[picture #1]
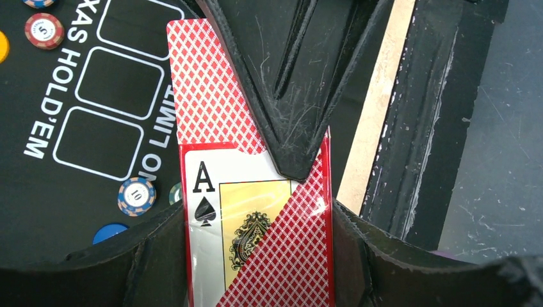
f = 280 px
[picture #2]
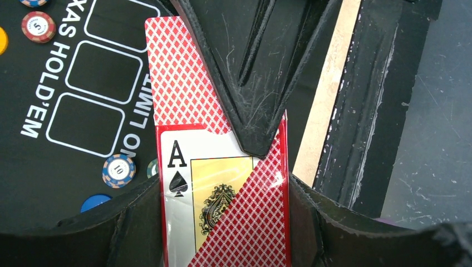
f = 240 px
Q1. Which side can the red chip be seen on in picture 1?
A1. left

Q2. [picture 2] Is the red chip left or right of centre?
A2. left

